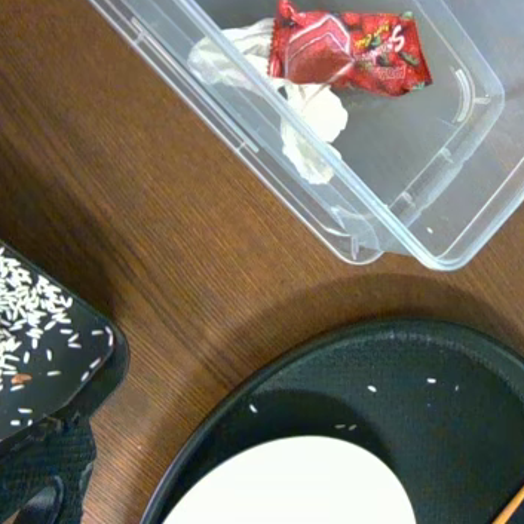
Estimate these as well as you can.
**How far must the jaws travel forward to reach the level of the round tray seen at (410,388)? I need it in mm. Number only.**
208

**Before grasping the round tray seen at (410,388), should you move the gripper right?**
yes

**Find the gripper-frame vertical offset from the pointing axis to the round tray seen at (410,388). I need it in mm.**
down 171

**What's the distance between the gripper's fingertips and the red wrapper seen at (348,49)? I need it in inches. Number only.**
10.4

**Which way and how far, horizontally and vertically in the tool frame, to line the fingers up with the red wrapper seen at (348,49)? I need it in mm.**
right 10 / up 57

